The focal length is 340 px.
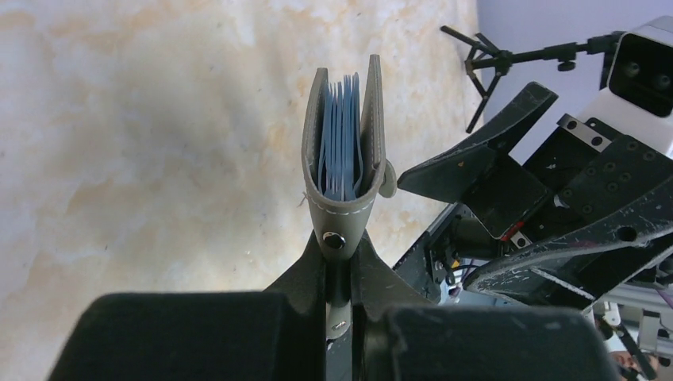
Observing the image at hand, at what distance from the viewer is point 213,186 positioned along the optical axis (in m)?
0.199

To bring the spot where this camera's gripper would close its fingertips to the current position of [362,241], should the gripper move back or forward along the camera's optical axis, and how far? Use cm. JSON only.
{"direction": "back", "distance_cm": 2.5}

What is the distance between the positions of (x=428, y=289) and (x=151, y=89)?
0.409 metres

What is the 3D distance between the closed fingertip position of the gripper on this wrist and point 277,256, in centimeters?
10.8

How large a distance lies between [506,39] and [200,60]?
0.622m

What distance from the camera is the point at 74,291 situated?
0.146 metres

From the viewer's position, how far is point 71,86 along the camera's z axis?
142 millimetres

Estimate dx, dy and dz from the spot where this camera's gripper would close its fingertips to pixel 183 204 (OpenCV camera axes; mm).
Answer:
(-86, -12, 36)

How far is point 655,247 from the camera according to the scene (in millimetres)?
172

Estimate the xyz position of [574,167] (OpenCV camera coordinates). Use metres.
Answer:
(0.155, -0.015, 0.226)

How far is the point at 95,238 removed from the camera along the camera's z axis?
152 mm

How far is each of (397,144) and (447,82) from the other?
0.189m

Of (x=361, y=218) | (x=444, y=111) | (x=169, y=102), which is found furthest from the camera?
(x=444, y=111)

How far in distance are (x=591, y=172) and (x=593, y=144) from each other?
2.1 cm

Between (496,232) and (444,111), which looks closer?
(496,232)

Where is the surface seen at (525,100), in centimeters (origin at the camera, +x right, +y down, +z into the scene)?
(12.8, -6.3, 23.7)

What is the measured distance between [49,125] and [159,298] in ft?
0.486

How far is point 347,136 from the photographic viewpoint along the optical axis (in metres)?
0.114

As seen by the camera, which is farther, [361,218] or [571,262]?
[571,262]

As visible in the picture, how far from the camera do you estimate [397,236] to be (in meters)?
0.393

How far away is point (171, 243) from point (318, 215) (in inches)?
4.65

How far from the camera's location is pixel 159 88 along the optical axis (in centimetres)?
17.2

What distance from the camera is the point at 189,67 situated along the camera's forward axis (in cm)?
18.4

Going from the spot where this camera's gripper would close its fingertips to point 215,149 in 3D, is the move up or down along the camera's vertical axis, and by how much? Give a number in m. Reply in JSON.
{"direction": "up", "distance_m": 0.043}

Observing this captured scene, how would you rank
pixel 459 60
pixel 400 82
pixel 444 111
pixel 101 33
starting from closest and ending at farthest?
pixel 101 33
pixel 400 82
pixel 444 111
pixel 459 60

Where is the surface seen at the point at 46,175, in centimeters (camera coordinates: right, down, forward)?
(-11.9, -0.6, 13.7)

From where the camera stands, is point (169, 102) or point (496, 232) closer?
point (169, 102)
